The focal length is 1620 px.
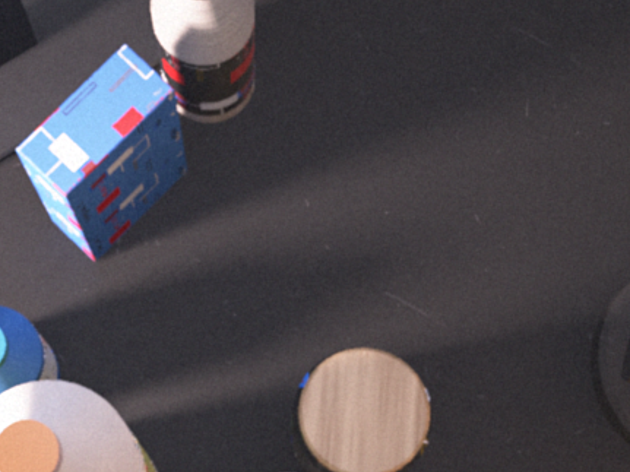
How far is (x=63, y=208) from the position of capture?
0.95 m

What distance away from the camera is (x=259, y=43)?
3.606ft

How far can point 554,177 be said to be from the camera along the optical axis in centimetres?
108.5

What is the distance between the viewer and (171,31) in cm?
94.7

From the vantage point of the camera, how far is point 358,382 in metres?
0.94

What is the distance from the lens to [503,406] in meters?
1.05

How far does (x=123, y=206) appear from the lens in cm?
101.3

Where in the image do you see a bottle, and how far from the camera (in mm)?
[205, 32], 940 mm

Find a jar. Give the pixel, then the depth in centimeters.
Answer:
[360, 420], 93.9 centimeters

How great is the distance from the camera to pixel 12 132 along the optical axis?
106.9 centimetres

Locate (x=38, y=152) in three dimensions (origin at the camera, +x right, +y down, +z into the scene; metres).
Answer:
(-0.154, -0.047, 0.899)

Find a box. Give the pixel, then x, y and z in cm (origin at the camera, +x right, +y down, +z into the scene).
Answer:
[107, 152], at (-11.6, -4.6, 90.1)
